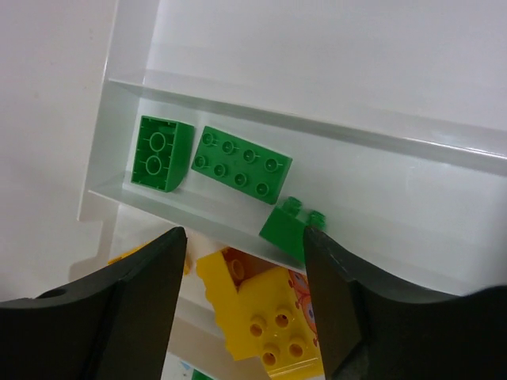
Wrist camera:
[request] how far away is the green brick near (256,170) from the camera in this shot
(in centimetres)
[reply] approximately 19.5 centimetres
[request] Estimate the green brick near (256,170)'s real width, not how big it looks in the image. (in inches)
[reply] approximately 1.2 inches
